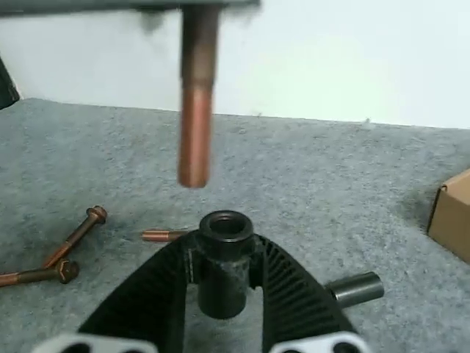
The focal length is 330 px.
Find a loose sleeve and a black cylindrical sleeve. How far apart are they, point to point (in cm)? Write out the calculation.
Loose sleeve: at (356, 288), depth ≈ 22.4 cm
Black cylindrical sleeve: at (223, 272), depth ≈ 10.8 cm
Difference in the image plane ≈ 9.3 cm
Depth difference = 22.4 − 10.8 = 11.6 cm
Distance = √(difference in the image plane² + depth difference²) = √(9.3² + 11.6²) = 14.9 cm
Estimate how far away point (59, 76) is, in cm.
61.2
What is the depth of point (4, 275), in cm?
27.6
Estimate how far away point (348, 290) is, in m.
0.223
